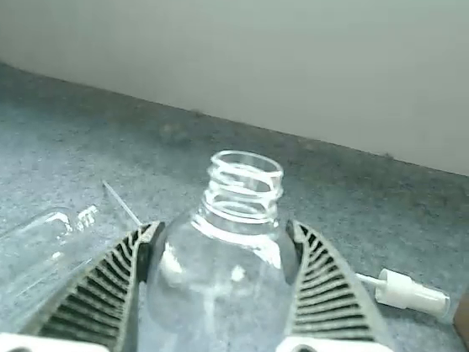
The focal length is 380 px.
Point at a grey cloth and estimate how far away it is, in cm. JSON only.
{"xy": [45, 137], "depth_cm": 45.1}
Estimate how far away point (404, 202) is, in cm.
36.9
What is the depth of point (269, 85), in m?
0.476
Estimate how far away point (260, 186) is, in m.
0.111
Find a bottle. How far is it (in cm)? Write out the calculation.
Pixel: (222, 270)
Edge pixels: (154, 247), (295, 274)
Size in the image = sqrt((295 - 154)^2 + (274 - 247)^2) = 144 px
True size ≈ 4.0 cm
Depth = focal length * true size / size in the image = 380 * 4.0 / 144 = 10.6 cm
